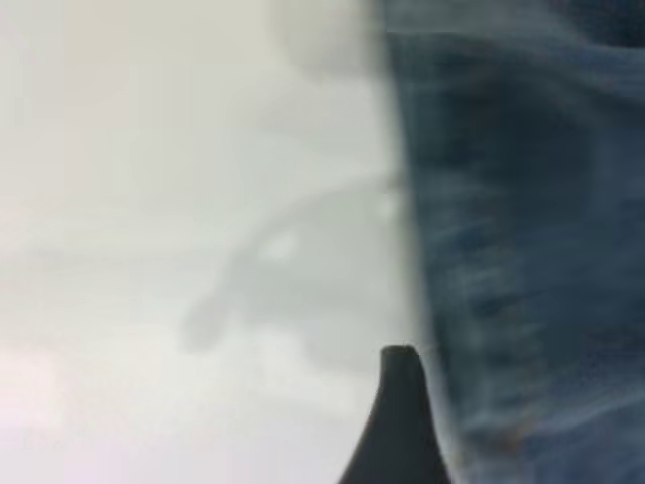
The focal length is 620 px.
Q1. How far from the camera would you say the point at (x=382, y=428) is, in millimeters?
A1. ~94 mm

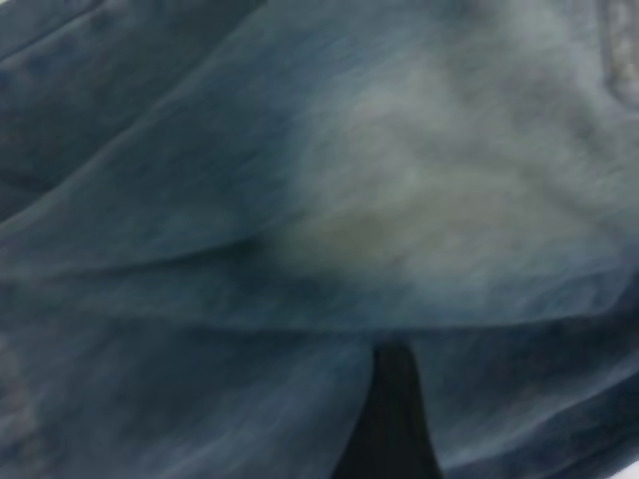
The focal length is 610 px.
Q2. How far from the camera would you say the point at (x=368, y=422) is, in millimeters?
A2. ~95 mm

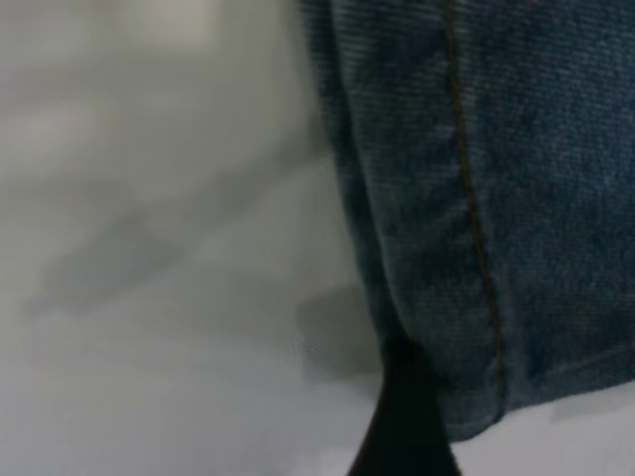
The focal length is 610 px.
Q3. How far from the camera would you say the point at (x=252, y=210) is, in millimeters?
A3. ~115 mm

